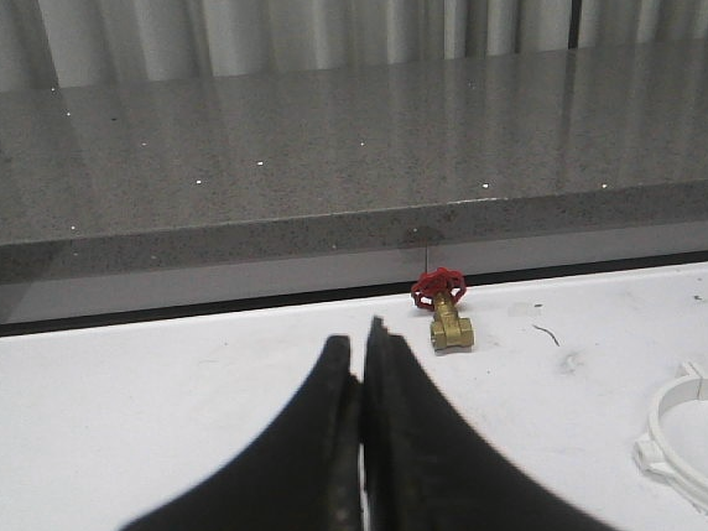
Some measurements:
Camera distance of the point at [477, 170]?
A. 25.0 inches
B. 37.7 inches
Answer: A
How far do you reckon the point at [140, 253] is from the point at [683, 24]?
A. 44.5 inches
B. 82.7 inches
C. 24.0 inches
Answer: A
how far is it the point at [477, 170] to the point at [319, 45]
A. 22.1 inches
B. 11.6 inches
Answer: A
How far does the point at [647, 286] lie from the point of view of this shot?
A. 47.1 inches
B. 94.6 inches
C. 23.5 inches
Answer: C
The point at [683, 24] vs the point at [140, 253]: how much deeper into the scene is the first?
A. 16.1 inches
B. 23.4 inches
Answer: B
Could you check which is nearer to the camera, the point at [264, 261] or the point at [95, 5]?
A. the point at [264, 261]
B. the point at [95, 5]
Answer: A
